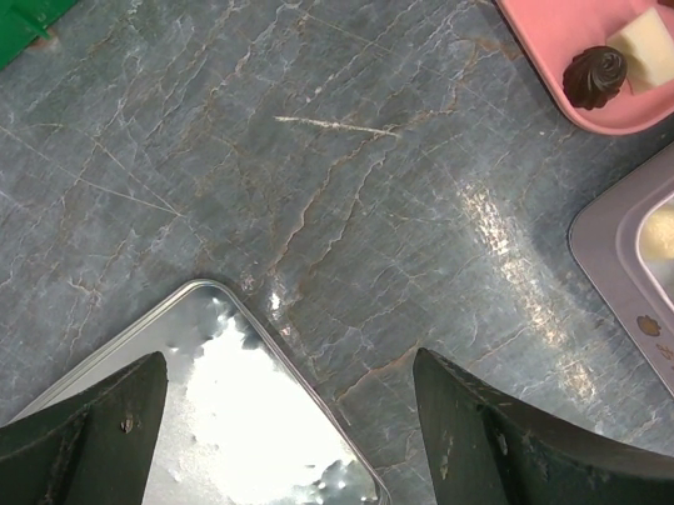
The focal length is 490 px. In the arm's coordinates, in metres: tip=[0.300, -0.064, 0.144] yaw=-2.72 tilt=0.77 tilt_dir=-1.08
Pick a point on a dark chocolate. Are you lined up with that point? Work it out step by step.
Dark chocolate: at (594, 75)
Where the gripper would land if it went straight down: (309, 307)
Offset right in the image: about 0.141 m
Offset up in the image: about 0.117 m
Image right, in the arm's axes = (cos(yaw), sin(yaw)) = (cos(-2.72), sin(-2.72)) = (-0.912, -0.409)
Image up, in the arm's axes = (-sin(yaw), cos(yaw)) = (0.409, -0.912)
Move = offset right * image right + offset up * image up = 0.141 * (-0.912, -0.409) + 0.117 * (0.409, -0.912) = (-0.081, -0.164) m
Goal = tip + move = (0.300, -0.064) + (-0.081, -0.164) = (0.219, -0.228) m
Length of the move = sqrt((-0.081)^2 + (-0.164)^2) = 0.183 m
Lined up (within 0.02 m)? 0.183 >= 0.02, so no
